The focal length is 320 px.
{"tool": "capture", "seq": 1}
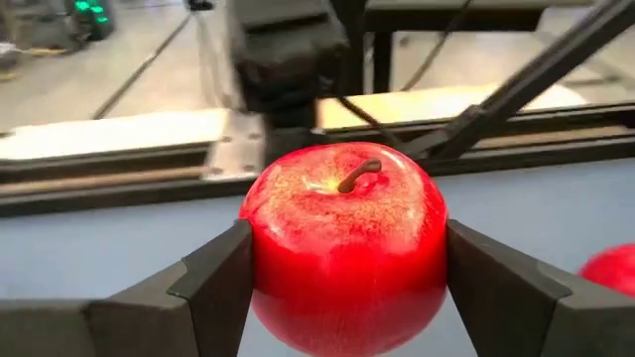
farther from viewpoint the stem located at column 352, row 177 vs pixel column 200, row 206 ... Pixel column 200, row 206
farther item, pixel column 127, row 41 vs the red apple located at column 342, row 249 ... Pixel column 127, row 41
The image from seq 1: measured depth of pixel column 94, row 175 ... 31.5 cm
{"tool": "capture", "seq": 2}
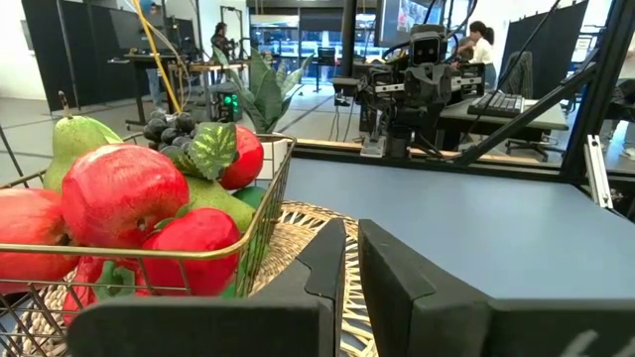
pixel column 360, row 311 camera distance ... 30.2 cm
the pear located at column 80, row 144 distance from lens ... 26.4 cm
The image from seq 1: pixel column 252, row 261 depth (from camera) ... 9.2 cm
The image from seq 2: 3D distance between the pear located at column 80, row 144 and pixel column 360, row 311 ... 28.5 cm
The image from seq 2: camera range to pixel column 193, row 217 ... 22.9 cm
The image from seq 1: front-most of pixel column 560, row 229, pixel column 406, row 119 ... Pixel column 560, row 229
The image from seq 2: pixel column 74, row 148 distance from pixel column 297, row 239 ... 25.5 cm
